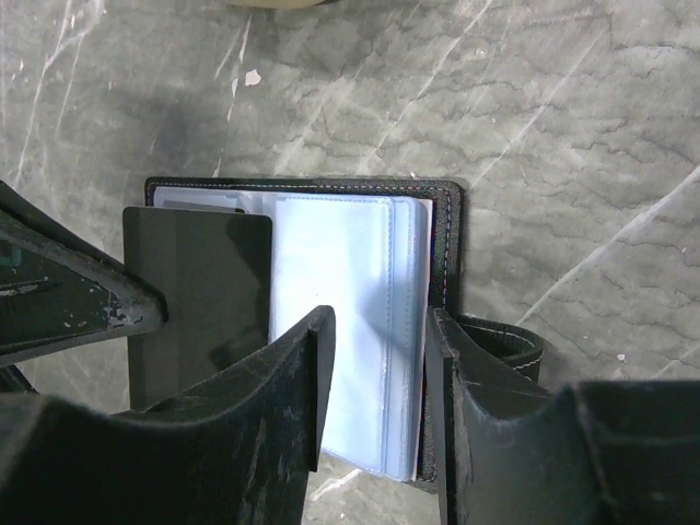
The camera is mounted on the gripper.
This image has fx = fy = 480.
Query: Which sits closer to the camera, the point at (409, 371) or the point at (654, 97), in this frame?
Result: The point at (654, 97)
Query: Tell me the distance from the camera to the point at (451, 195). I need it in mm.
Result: About 145 millimeters
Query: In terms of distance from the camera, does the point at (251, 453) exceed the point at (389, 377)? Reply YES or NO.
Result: NO
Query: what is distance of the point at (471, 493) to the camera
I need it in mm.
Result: About 67 millimeters
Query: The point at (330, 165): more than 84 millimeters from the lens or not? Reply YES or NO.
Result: YES
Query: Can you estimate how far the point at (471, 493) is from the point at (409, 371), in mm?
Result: About 85 millimeters
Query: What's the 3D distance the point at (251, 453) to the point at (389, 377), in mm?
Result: About 89 millimeters
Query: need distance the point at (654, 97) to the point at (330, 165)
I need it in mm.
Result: About 105 millimeters
